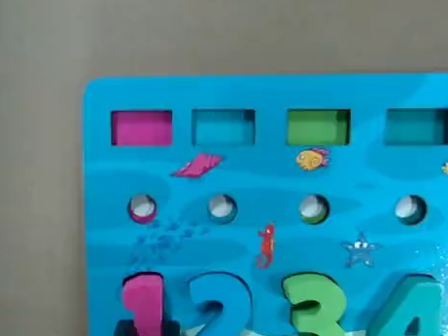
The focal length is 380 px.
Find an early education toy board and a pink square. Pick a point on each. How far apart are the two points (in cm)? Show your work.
Early education toy board: pixel (298, 210), depth ≈ 15.5 cm
Pink square: pixel (134, 128), depth ≈ 15.5 cm
Offset in the image plane ≈ 7.6 cm
Depth offset = 15.5 − 15.5 = 0.0 cm
Distance = √(offset in the image plane² + depth offset²) = √(7.6² + 0.0²) = 7.6 cm
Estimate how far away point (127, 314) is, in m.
0.16
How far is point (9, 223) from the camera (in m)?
0.17
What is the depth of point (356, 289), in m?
0.16
